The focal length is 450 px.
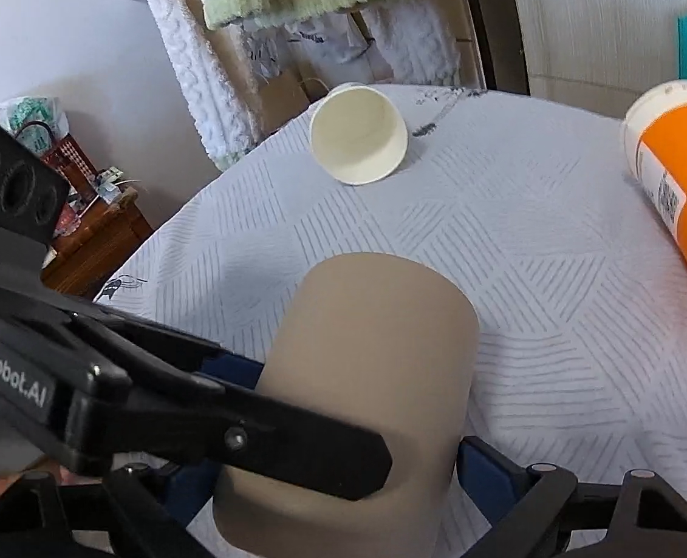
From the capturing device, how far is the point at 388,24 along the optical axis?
874 mm

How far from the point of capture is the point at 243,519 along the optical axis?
9.8 cm

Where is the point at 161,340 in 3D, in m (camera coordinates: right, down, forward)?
(-0.072, 0.023, 0.168)

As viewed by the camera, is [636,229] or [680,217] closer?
[680,217]

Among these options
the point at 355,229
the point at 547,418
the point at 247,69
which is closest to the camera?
the point at 547,418

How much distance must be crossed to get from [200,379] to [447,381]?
0.07 metres

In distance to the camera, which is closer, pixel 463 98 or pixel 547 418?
pixel 547 418

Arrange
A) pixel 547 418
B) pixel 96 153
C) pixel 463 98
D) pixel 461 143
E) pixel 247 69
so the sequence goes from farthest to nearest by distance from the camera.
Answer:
pixel 96 153 → pixel 247 69 → pixel 463 98 → pixel 461 143 → pixel 547 418

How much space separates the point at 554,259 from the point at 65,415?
229mm

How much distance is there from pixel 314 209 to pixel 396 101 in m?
0.16

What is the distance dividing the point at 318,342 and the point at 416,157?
237mm

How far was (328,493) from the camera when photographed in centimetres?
9.5

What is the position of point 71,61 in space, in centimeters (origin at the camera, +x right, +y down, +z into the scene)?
(-77.0, -66.5, 103.6)

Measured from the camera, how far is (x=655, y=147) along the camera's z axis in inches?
7.38

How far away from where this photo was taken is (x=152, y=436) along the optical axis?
0.07 meters

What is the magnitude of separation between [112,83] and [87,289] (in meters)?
0.65

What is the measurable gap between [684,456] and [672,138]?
0.496ft

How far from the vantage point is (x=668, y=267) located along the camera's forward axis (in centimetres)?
19.7

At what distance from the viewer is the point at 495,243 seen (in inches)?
9.63

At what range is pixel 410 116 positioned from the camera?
37.8 cm

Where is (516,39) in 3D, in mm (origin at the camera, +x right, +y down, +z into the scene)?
(439, -634, 999)

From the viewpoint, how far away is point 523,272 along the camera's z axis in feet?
0.74

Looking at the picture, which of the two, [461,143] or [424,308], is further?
[461,143]
